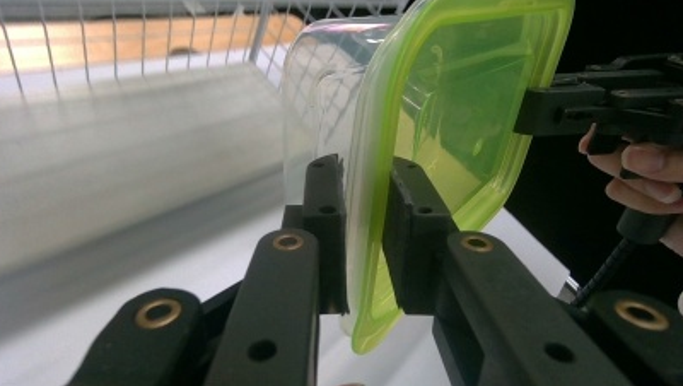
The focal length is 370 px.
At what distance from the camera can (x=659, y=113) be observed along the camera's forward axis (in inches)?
7.16

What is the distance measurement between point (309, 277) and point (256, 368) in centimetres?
1.9

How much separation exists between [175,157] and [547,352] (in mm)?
380

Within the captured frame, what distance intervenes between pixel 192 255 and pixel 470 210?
226 mm

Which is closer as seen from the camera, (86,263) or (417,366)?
(86,263)

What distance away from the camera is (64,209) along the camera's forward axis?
29.0cm

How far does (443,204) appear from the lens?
8.5cm

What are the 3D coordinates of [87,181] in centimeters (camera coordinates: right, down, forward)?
(-22.0, -1.0, 31.4)

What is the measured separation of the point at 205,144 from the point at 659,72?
385 mm

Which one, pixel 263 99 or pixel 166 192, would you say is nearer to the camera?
pixel 166 192

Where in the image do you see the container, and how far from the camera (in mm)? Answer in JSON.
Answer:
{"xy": [453, 120], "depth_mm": 186}

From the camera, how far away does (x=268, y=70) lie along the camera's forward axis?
21.74 inches

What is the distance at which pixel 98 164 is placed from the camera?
12.96 inches

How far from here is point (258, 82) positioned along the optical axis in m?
0.520

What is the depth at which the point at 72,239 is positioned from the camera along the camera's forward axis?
0.277 metres

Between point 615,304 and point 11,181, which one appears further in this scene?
point 11,181

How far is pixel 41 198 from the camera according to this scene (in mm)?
289

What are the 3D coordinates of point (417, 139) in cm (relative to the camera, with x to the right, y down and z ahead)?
(3.6, -2.5, 17.6)
